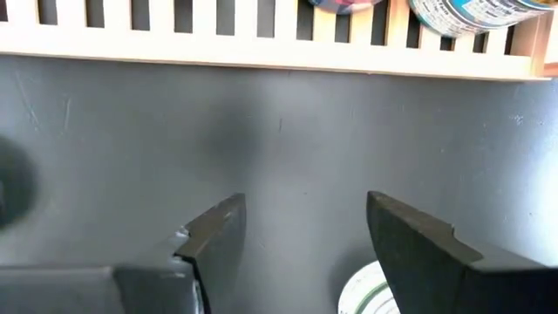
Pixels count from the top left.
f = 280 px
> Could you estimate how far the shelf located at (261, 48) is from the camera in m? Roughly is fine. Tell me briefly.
The camera is 0.19 meters from the shelf located at (261, 48).
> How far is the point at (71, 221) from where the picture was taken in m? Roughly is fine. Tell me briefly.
Roughly 0.21 meters.
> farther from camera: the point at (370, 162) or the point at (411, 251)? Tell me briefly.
The farther one is the point at (370, 162).
